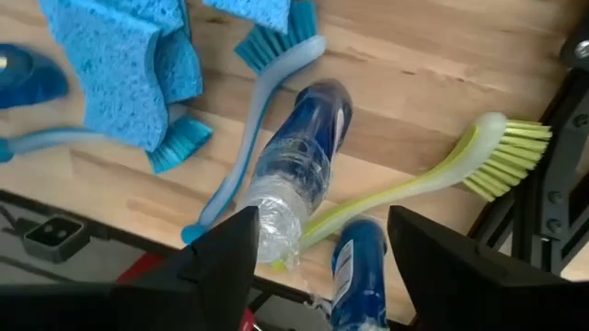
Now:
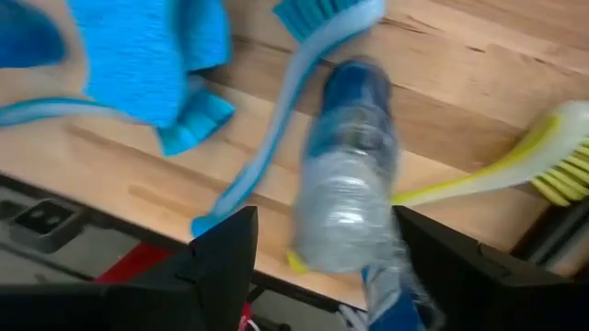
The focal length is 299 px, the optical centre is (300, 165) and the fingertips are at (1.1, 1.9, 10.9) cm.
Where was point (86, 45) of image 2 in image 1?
[83, 87]
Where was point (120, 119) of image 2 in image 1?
[115, 144]
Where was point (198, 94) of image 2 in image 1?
[179, 120]
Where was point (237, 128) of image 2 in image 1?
[216, 146]
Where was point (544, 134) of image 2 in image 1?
[469, 141]
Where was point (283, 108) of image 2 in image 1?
[252, 129]
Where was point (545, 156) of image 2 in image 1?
[471, 160]
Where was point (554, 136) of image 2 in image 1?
[476, 143]
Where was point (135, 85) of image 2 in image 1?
[124, 116]
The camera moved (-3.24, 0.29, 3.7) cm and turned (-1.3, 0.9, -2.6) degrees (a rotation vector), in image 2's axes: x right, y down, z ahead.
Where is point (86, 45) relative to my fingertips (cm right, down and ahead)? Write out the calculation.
Match in image 1: (83, 87)
Lens distortion: small
Corrected for the turn = (83, 87) rotated by (1.3, -0.9, 2.6) degrees = (78, 69)
Disparity in y = 69 - 45 = 24 px
Pixels from centre = 69 - 165 = -96 px
Depth = (focal length * move down - pixels from centre * move ahead) / disparity = (299 * 0.29 - (-96) * 3.7) / 24 = (86.71 - (-355.2)) / 24 = 441.91 / 24 = 18.4 cm
Right of the camera ≈ -13.4 cm
Down from the camera ≈ -7.5 cm
Offset = (right, down, depth) - fingertips = (-13.4, -7.5, 18.4) - (1.1, 1.9, 10.9) = (-14.5, -9.4, 7.5) cm
Between the fingers? no
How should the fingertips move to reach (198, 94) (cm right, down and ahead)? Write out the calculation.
Match in image 1: (179, 120)
Lens distortion: small
Corrected for the turn = (179, 120) rotated by (1.3, -0.9, 2.6) degrees = (175, 107)
Disparity in x = 175 - 198 = -23 px
Pixels from centre = 175 - 300 = -125 px
Depth = (focal length * move right - pixels from centre * move ahead) / disparity = (299 * (-3.24) - (-125) * 3.7) / (-23) = (-968.76 - (-462.5)) / (-23) = -506.26 / (-23) = 22.0 cm
Right of the camera = (x - centre x) * depth / focal length = (198 - 300) * 22.0 / 299 = -7.5 cm
Down from the camera = (y - centre y) * depth / focal length = (94 - 165) * 22.0 / 299 = -5.2 cm
Offset = (right, down, depth) - fingertips = (-7.5, -5.2, 22.0) - (1.1, 1.9, 10.9) = (-8.6, -7.1, 11.1) cm
Between the fingers? no
